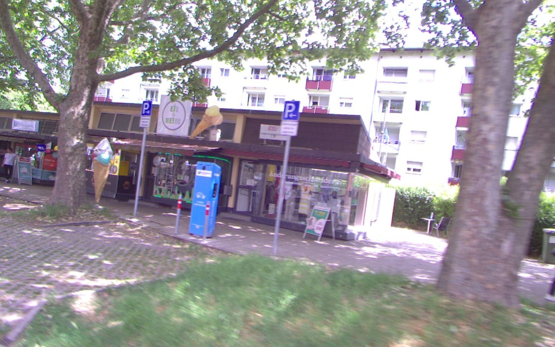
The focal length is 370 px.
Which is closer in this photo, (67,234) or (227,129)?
(67,234)

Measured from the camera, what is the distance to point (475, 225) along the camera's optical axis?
14.2 ft

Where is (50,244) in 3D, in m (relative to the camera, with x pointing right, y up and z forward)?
(-4.25, -1.28, 6.97)

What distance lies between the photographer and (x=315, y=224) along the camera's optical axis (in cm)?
1098

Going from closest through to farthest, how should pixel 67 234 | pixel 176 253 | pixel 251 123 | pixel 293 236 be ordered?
1. pixel 176 253
2. pixel 67 234
3. pixel 293 236
4. pixel 251 123

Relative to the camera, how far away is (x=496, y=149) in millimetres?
4382

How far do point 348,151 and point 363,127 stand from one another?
3.21 ft

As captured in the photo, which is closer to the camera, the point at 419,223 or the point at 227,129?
the point at 227,129

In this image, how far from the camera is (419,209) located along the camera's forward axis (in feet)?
67.1

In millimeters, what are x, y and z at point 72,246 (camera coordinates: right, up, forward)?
(-3898, -1339, 7058)

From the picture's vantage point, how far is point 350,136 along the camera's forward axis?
42.5 feet

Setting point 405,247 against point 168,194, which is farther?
point 168,194

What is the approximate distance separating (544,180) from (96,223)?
944cm

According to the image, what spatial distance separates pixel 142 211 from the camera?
12694 millimetres

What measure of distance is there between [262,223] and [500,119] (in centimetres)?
947

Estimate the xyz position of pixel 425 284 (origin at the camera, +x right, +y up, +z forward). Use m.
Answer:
(2.73, -1.97, 6.71)

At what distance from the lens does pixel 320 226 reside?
10834 millimetres

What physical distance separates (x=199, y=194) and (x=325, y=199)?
5089 mm

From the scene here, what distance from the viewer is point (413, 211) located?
20.7 meters

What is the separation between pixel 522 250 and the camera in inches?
169

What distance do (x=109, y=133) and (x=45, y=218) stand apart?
22.3ft

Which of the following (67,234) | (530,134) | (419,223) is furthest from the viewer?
(419,223)

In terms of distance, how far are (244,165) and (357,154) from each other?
4.59 m
